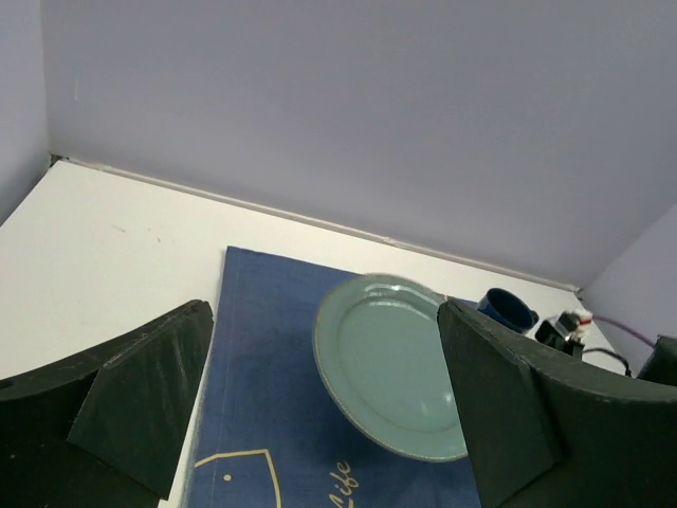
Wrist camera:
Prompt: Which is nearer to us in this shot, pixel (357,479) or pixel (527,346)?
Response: Going with pixel (527,346).

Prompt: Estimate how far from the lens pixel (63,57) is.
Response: Roughly 58.8 centimetres.

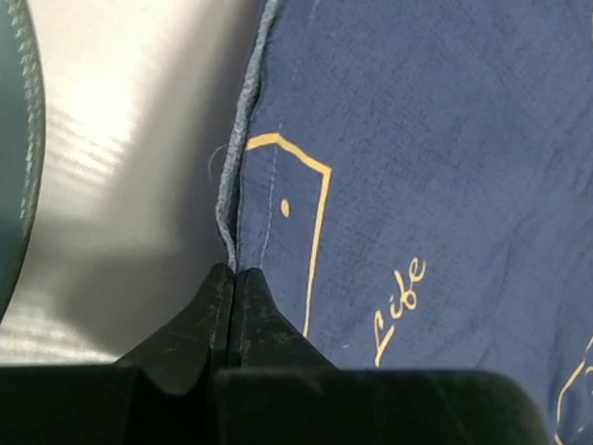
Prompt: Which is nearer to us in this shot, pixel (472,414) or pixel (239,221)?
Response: Going with pixel (472,414).

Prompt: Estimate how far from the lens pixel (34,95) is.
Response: Roughly 12.1 centimetres.

